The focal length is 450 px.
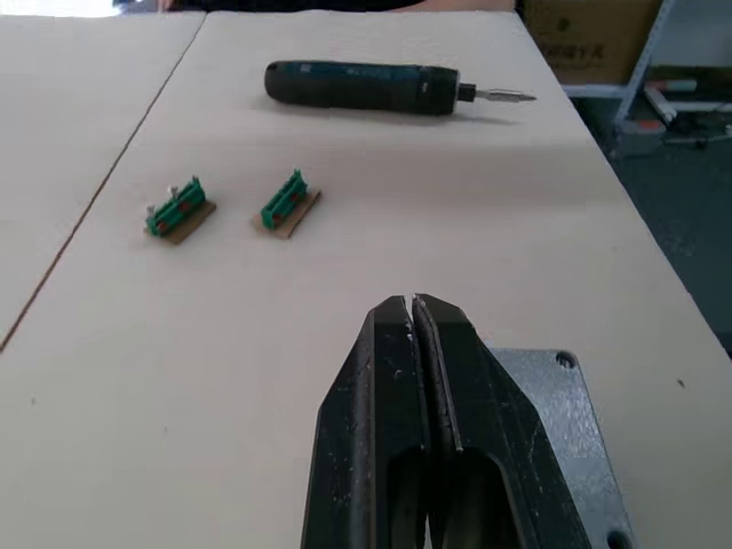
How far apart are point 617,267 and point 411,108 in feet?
0.694

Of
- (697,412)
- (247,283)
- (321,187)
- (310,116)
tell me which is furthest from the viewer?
(310,116)

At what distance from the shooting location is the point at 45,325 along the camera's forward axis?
0.257 metres

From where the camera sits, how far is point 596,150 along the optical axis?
361 millimetres

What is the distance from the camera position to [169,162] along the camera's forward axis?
361 mm

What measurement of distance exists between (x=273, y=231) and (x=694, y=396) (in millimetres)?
253

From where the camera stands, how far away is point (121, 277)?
280mm

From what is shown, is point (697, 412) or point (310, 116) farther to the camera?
point (310, 116)

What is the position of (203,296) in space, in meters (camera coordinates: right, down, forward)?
(-0.098, 0.014, 0.268)

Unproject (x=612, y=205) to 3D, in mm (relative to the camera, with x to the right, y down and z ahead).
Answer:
(174, -48, 317)

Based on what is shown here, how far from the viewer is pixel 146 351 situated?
9.57 inches

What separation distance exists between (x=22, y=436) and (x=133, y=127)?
28.6 centimetres

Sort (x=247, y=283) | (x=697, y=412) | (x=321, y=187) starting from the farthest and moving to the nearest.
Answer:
(x=321, y=187)
(x=247, y=283)
(x=697, y=412)

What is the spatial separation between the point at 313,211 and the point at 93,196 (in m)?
0.172

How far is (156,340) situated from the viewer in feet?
0.814

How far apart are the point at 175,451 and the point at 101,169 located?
0.846 ft

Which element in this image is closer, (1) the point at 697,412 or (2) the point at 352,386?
(2) the point at 352,386

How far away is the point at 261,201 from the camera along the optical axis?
323mm

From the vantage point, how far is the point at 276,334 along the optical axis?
0.248 m

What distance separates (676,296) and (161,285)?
0.309m

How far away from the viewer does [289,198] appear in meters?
0.302

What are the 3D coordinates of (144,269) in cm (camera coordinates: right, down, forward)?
(-14.2, -0.2, 28.4)

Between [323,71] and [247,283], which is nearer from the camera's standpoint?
[247,283]
